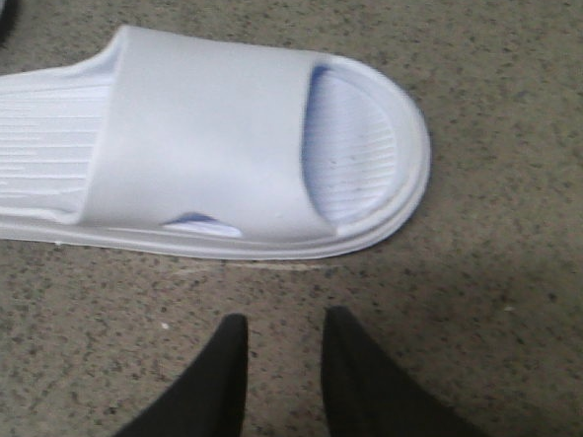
Query: the camera and the surface at x=545, y=267 less than 100 millimetres apart? (Y/N)
Result: N.
Query: What's the distance from my viewpoint to the surface at x=312, y=254?
Result: 200 millimetres.
Query: For this image, determine the depth of the surface at x=206, y=96.
Result: 184 millimetres.
Query: which of the surface at x=536, y=40 and the surface at x=306, y=241 does the camera see from farther away
Result: The surface at x=536, y=40.
Query: How far away does the surface at x=48, y=413 sit from the point where this was shot?
Result: 201 millimetres.
Query: So how far away from us is the surface at x=263, y=145 in this picture?
Result: 180 millimetres.
